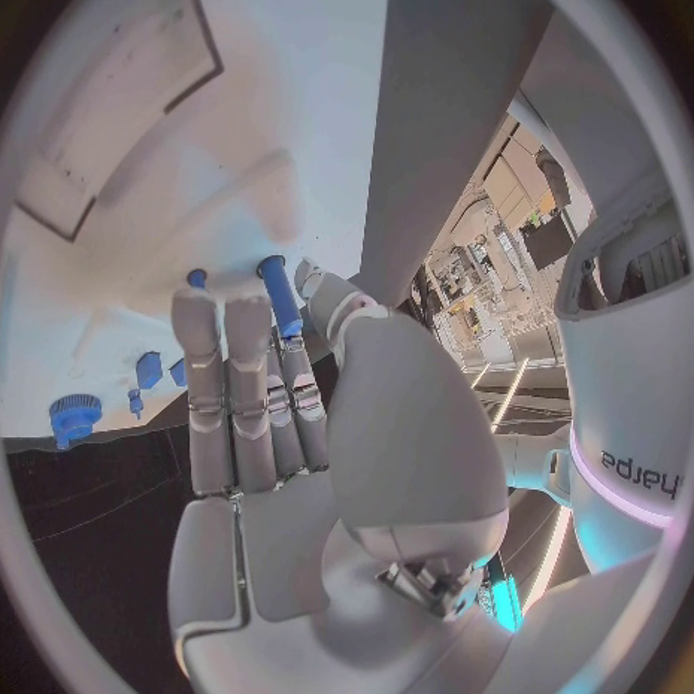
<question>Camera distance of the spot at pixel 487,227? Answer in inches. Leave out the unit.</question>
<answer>81.4</answer>
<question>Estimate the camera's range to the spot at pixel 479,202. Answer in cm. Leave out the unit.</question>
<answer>184.5</answer>
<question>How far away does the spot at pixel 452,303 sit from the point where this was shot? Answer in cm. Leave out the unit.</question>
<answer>298.9</answer>
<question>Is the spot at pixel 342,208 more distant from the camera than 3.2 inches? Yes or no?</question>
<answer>Yes</answer>
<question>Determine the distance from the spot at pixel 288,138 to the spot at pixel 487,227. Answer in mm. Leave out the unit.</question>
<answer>2955</answer>
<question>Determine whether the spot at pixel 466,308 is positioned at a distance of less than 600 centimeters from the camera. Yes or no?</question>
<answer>Yes</answer>
